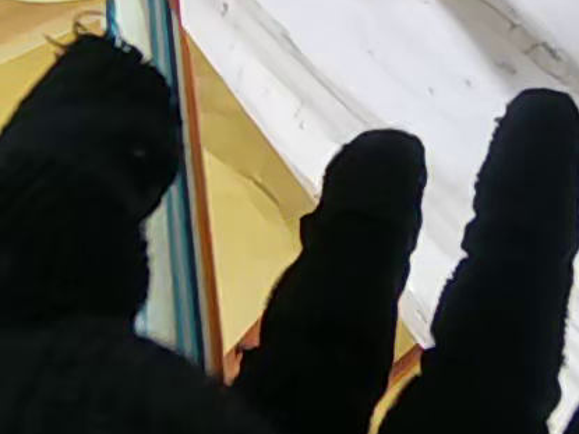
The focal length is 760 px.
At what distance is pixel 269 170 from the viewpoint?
21.05 inches

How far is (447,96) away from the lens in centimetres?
24.3

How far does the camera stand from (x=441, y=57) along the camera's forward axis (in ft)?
0.752

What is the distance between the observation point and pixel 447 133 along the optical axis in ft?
0.850

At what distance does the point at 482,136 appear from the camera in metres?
0.239

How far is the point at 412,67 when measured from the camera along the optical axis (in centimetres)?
25.0

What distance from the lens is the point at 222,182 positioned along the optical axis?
0.532m

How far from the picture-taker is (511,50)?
19.6 cm

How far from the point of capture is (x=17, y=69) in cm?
53.3
